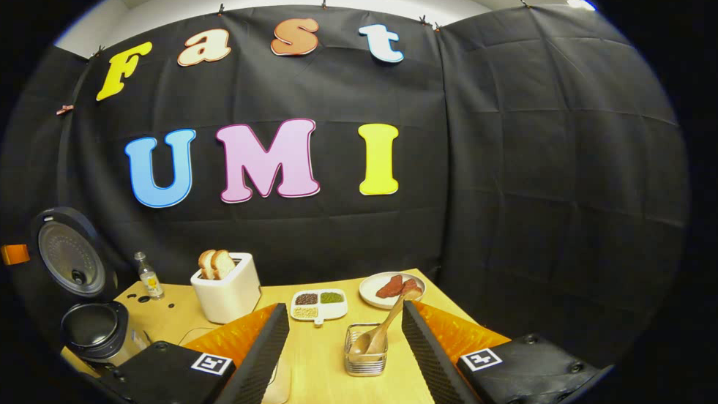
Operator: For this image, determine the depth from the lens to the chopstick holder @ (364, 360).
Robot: The camera is 322mm from the chopstick holder @ (364, 360).
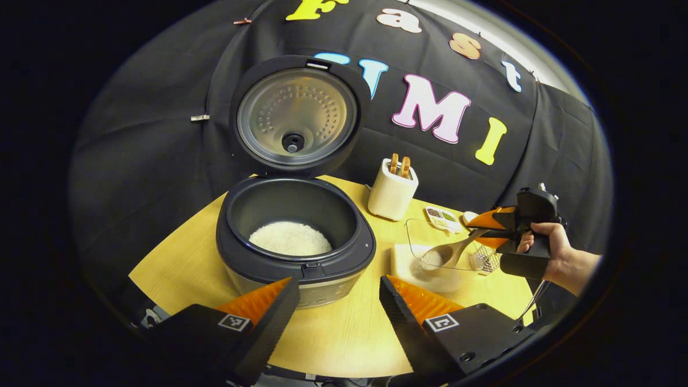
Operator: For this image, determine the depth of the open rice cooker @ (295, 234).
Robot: The camera is 359mm from the open rice cooker @ (295, 234).
